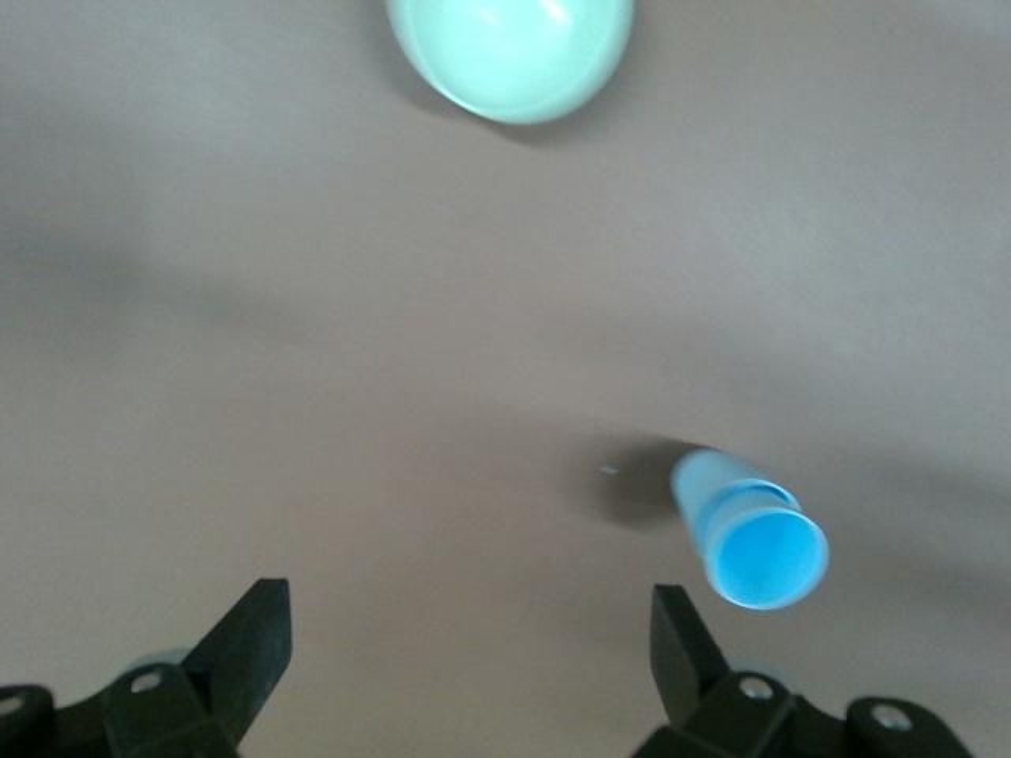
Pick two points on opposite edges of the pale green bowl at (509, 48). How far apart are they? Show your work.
Actual size ≈ 12.7 cm
Edge pixels: (409, 62), (618, 62)
Apparent size = 618 − 409 = 209 px
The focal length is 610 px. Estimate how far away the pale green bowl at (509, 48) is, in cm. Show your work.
Distance = focal length × actual size ÷ apparent size = 610 × 12.7 ÷ 209 = 37.1 cm
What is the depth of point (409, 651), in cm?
54.8
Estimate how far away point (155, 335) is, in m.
0.45
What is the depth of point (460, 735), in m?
0.58
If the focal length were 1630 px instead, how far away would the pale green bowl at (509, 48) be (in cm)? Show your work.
Distance = focal length × actual size ÷ apparent size = 1630 × 12.7 ÷ 209 = 99.0 cm
